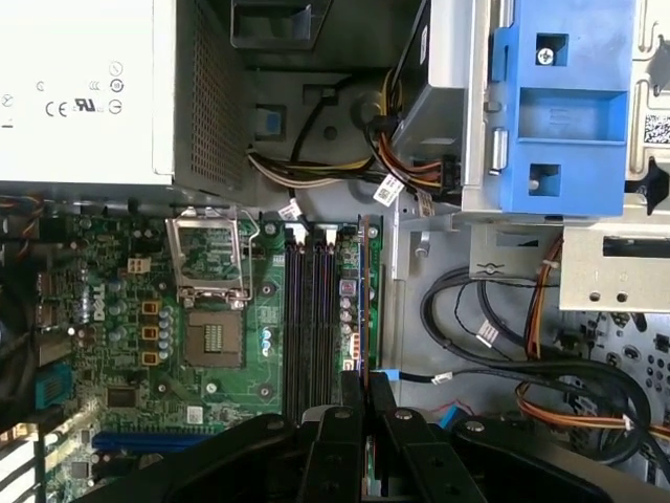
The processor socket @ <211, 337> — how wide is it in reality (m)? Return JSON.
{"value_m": 0.039}
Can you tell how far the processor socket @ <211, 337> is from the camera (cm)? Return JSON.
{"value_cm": 29.9}
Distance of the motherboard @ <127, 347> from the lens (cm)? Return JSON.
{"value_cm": 30.0}
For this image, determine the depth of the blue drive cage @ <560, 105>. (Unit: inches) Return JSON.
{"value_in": 5.7}
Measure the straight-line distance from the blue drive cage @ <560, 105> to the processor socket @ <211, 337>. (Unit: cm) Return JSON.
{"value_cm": 25.5}
